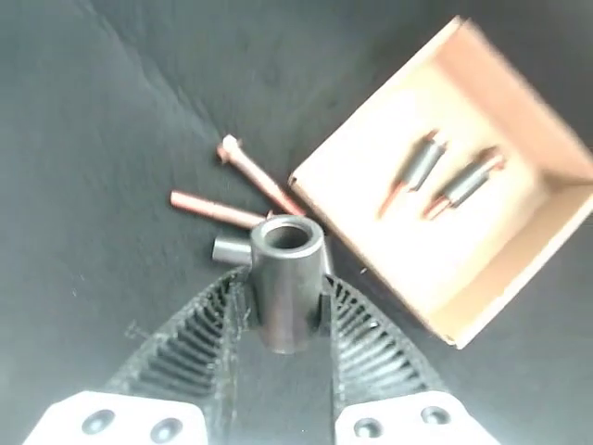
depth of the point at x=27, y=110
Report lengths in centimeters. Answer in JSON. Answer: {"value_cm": 29.1}
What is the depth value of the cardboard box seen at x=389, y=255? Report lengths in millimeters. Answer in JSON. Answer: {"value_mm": 298}
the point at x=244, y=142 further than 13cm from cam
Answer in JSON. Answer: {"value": true}
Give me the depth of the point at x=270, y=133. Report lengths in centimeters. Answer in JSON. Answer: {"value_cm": 31.0}
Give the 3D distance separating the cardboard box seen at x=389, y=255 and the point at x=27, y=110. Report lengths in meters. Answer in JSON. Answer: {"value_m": 0.271}
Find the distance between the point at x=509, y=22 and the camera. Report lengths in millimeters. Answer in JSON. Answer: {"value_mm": 318}
